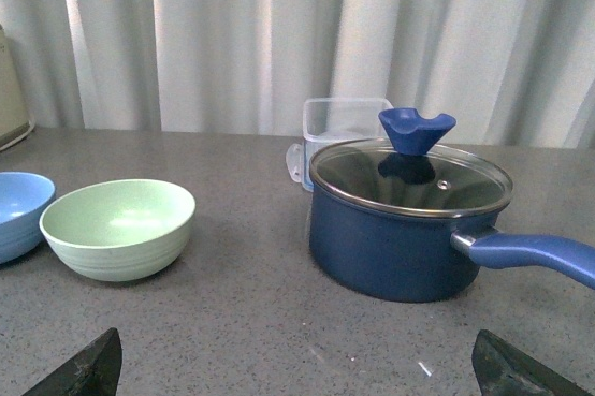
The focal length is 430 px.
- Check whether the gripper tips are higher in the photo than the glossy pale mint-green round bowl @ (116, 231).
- Nope.
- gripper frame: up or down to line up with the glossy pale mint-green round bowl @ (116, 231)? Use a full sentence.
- In the tool frame, pointing straight at the glossy pale mint-green round bowl @ (116, 231) requires the gripper to move down.
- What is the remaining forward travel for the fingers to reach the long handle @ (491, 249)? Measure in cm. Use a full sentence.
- Counting only the direction the gripper points, the long handle @ (491, 249) is ahead of the jaw tips by 17.2 cm.
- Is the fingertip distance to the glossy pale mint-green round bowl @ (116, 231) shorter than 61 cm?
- Yep
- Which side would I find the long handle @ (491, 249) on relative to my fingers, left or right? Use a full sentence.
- To bring the tool in line with the long handle @ (491, 249), nudge it right.
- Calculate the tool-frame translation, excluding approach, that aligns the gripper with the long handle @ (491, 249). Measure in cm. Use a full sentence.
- In the gripper frame, pointing the fingers straight at the long handle @ (491, 249) calls for a shift of 15.2 cm to the right and 7.7 cm down.
